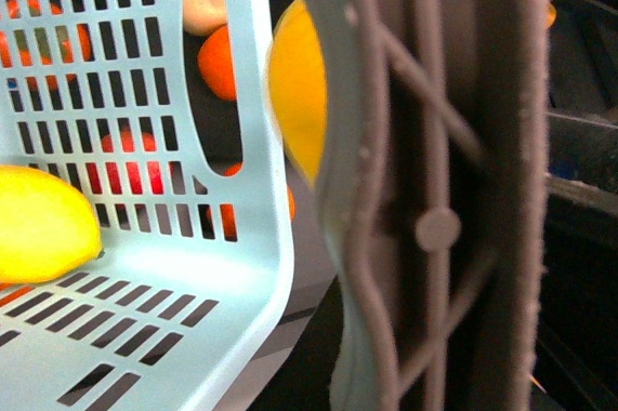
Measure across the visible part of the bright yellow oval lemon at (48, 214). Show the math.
Physical span ≈ 6.2 cm
Endpoints: (48, 173), (48, 280)
Span in the image = 280 − 173 = 107 px
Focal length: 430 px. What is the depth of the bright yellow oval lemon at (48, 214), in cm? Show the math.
Depth = focal length × physical span / span in the image = 430 × 6.2 / 107 = 24.9 cm
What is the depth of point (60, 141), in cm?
26.3
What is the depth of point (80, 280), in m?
0.259
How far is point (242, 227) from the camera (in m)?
0.248
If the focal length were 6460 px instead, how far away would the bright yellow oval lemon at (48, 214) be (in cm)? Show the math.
Depth = focal length × physical span / span in the image = 6460 × 6.2 / 107 = 374.3 cm
